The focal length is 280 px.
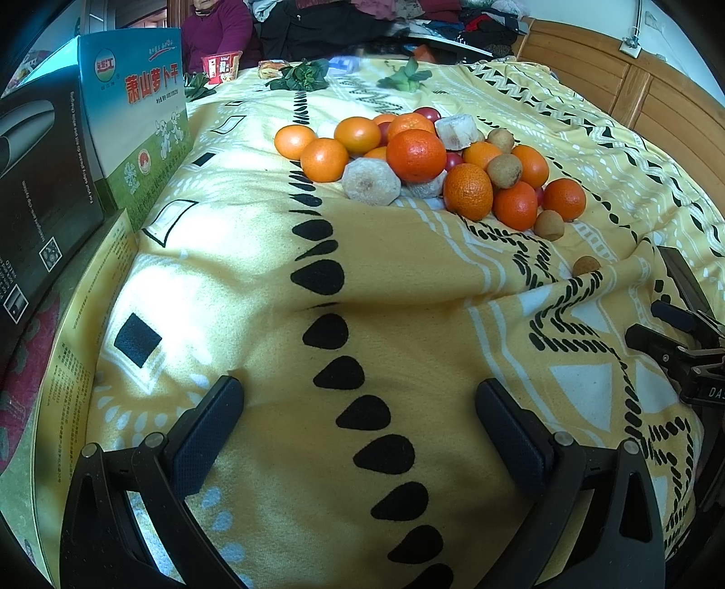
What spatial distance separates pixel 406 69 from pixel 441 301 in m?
0.657

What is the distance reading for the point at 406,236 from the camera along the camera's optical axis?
0.465 feet

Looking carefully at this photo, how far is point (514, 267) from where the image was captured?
12.0 cm

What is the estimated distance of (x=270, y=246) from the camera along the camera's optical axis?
0.384 ft

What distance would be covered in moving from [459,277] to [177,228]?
5.93 inches

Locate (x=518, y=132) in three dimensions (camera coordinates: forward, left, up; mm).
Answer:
(354, -267, 291)

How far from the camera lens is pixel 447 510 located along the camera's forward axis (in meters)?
0.067

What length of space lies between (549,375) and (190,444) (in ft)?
0.441

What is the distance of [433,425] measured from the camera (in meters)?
0.085

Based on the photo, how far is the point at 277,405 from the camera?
0.087 metres

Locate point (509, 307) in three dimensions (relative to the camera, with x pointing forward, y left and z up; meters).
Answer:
(0.113, -0.067, -0.002)

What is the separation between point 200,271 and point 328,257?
57mm

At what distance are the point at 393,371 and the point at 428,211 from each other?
109 millimetres

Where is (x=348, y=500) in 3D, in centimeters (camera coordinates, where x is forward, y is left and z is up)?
(6.9, 0.4, -6.0)

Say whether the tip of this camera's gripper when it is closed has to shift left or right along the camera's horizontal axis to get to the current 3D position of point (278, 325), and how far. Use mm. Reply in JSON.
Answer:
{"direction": "left", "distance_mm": 31}

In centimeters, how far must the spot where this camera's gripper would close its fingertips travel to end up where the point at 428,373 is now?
4.2

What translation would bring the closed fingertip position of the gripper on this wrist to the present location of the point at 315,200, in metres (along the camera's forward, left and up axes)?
(0.020, 0.026, 0.093)

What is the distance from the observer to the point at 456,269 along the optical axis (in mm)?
117

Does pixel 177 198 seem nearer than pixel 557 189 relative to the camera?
Yes

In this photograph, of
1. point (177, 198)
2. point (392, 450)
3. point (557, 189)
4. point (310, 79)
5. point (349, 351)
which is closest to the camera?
point (392, 450)

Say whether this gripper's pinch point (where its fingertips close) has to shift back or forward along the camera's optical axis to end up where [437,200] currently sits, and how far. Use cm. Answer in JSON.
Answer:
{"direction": "forward", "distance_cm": 6.1}

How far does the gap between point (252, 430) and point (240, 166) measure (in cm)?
19.8

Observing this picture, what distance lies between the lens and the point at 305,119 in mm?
264

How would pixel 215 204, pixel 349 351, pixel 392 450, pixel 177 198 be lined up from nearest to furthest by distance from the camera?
1. pixel 392 450
2. pixel 349 351
3. pixel 215 204
4. pixel 177 198

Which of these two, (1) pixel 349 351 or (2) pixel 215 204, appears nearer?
(1) pixel 349 351

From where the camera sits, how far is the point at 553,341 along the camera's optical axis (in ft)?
0.362

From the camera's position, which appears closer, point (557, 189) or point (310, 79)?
point (557, 189)
